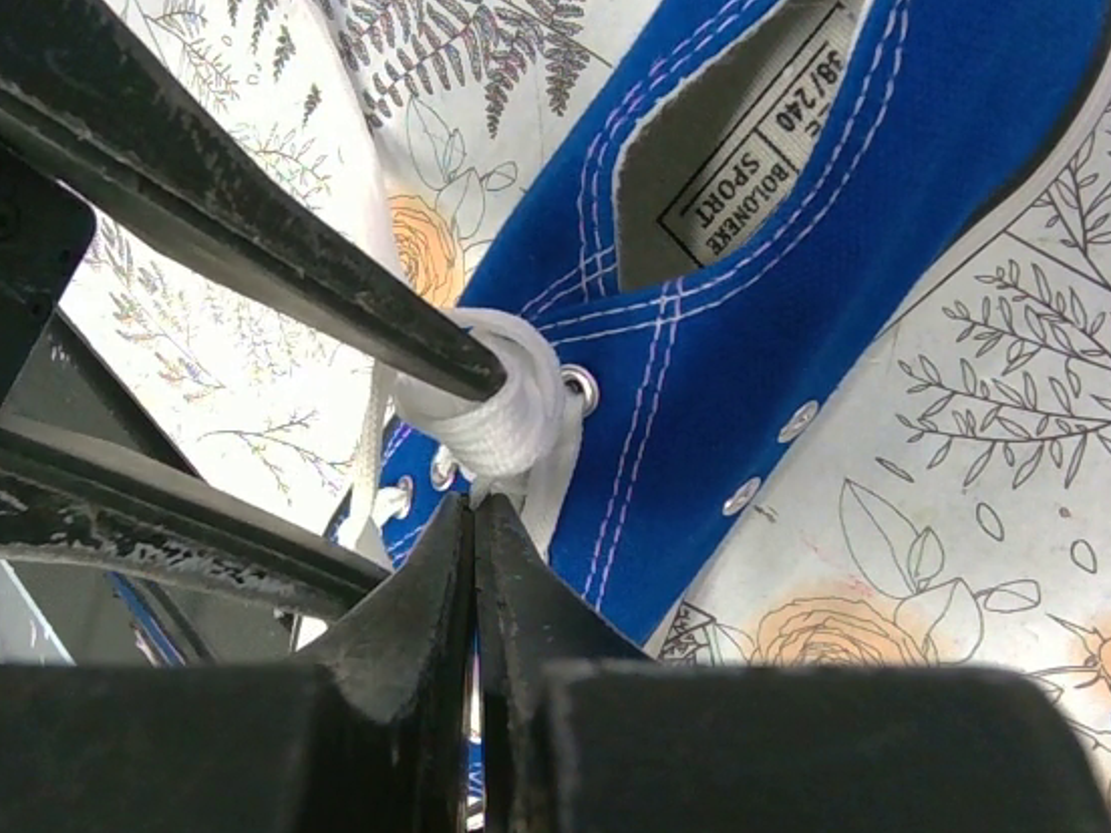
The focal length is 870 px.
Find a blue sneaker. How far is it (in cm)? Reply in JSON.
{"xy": [854, 81], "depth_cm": 10.3}
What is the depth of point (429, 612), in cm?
9.1
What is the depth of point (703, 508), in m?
0.15
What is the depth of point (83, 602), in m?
0.36
